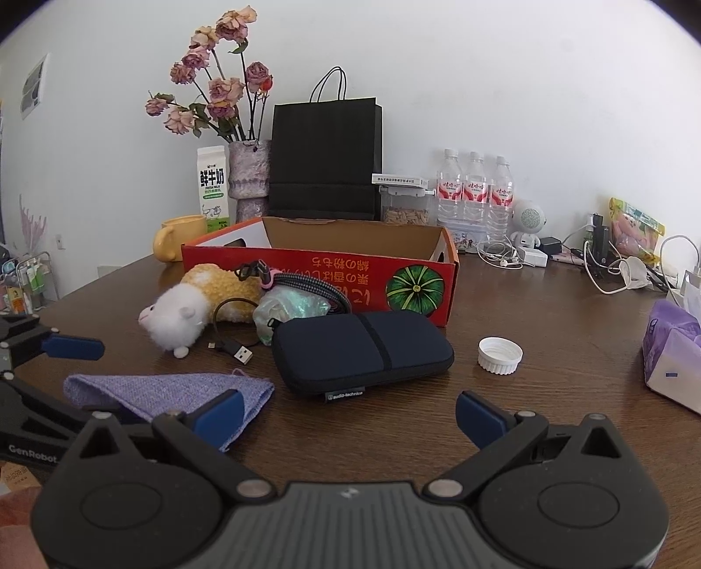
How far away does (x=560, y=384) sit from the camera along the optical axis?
0.797ft

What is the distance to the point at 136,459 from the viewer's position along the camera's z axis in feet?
0.184

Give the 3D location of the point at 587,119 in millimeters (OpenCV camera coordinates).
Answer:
(604, -505, 552)

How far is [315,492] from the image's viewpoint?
2.14 inches

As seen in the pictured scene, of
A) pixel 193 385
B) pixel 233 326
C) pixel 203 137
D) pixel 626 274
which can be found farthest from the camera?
pixel 203 137

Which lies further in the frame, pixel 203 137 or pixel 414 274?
pixel 203 137

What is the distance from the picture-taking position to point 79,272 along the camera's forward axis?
1.182 m

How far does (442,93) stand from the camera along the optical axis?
2.080ft

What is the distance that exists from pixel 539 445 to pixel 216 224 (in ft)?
2.644

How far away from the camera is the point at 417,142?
70.1cm

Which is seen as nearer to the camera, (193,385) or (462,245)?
(193,385)

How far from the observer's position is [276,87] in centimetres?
70.8

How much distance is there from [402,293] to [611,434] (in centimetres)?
27.1

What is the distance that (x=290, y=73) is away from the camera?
684 millimetres

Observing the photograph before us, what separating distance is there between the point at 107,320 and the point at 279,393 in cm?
28.2

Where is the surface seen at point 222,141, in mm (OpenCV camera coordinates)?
(-376, -510, 799)

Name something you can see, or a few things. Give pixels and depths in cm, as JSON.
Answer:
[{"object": "dark zip case", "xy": [362, 350], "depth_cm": 23.4}, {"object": "counter", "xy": [548, 315], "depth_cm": 37.7}]

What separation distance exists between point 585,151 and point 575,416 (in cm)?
75.8
